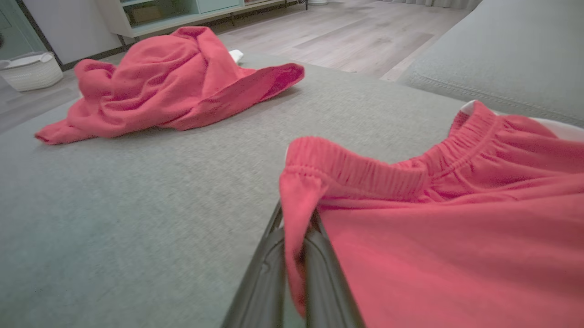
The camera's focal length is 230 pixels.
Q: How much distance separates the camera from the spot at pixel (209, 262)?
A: 12.3cm
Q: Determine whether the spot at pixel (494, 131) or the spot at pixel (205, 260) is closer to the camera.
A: the spot at pixel (205, 260)
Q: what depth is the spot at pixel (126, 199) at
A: 16.1cm
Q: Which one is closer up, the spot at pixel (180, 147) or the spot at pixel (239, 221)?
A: the spot at pixel (239, 221)
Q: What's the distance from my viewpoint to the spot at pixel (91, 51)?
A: 158.4cm
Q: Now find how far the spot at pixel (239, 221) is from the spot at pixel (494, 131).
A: 17.6cm
